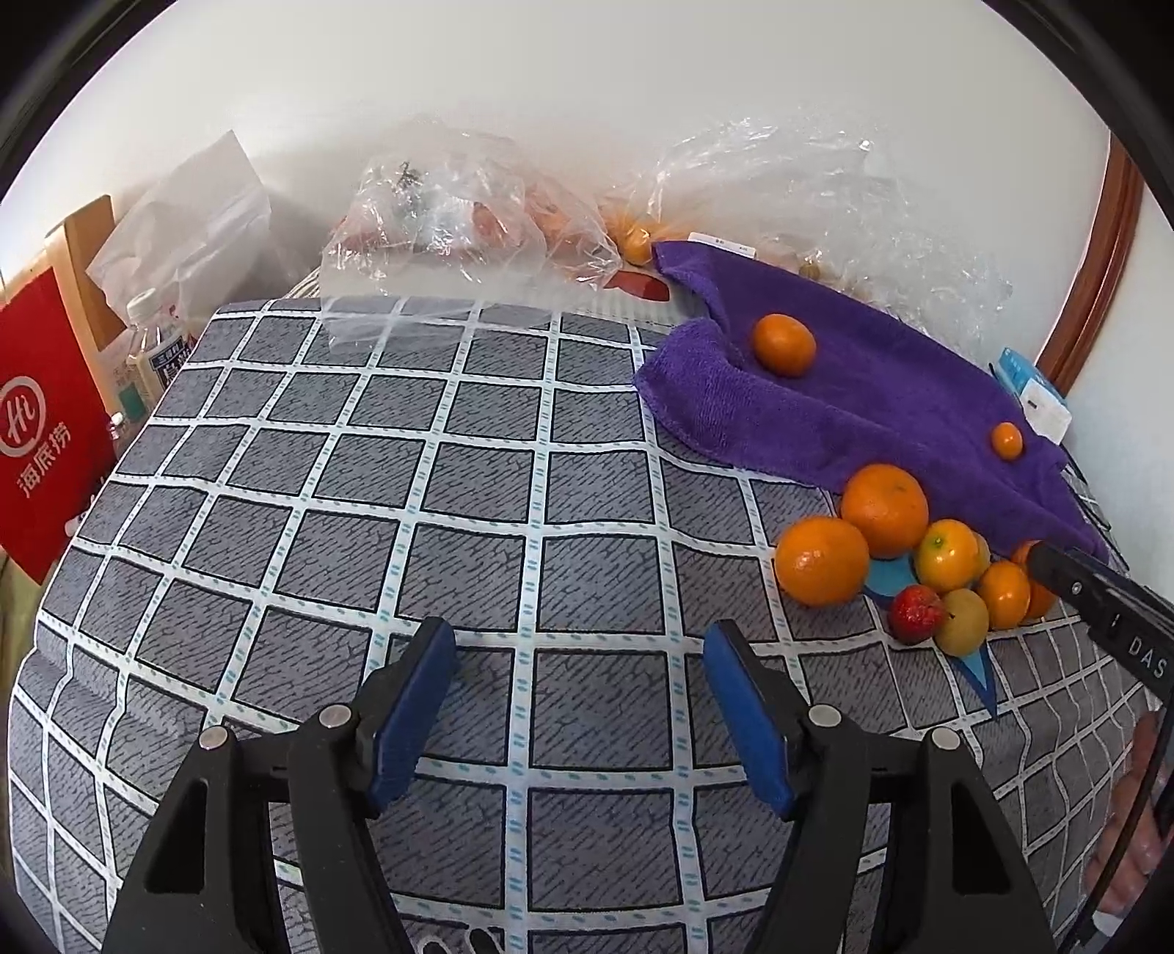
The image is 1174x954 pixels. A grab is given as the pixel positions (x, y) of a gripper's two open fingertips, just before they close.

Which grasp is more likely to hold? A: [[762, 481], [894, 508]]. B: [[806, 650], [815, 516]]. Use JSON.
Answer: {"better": "B", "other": "misses"}

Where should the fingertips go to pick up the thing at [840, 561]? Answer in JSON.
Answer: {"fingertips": [[757, 520], [864, 629]]}

